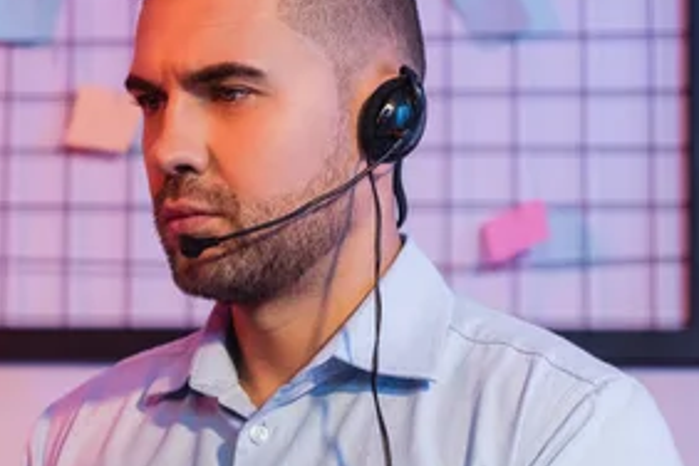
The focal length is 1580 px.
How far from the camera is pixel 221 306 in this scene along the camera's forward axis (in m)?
1.41

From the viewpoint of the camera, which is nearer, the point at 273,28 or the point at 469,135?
the point at 273,28

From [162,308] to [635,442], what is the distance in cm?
102

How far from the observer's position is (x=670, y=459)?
1183 mm

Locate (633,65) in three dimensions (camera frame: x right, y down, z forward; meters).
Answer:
(0.36, -0.21, 2.02)

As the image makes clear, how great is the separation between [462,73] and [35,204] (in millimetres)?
591

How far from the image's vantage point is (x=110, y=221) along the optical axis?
82.2 inches

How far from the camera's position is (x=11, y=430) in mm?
2089

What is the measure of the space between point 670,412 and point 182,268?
0.90 meters

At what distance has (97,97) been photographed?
82.4 inches

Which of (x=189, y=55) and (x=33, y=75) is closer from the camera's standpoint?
(x=189, y=55)

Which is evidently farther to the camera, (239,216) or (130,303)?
(130,303)

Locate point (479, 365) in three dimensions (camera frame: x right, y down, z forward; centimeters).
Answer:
(10, 11, 126)

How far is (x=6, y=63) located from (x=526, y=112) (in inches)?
27.5

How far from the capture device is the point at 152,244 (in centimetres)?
208

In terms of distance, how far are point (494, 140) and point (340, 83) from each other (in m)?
0.73

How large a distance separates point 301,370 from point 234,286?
0.30 ft

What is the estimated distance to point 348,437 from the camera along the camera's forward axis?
1.25 m

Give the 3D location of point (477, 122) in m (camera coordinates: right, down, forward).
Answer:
(0.16, -0.14, 2.03)

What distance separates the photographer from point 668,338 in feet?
6.46

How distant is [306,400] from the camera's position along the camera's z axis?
1294 millimetres
